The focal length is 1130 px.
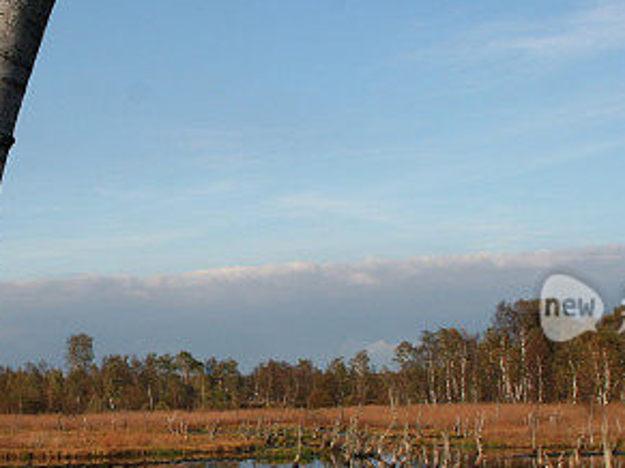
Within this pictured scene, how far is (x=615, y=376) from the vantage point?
82.1m

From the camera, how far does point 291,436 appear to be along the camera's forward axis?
257 ft

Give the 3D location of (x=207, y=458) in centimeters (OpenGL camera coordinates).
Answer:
(-593, -1267, -6268)

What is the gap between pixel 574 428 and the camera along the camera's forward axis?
72.1 m

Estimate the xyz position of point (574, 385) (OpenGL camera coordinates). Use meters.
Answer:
(17.11, -10.15, -77.23)

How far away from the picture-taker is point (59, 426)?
2927 inches

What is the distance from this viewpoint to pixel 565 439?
6758 cm

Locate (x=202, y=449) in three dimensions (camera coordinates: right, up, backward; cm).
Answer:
(-638, -1258, -6474)

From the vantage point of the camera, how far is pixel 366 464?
56141 mm

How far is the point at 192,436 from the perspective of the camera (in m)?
72.6

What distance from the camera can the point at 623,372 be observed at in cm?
8217

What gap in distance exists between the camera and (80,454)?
190ft
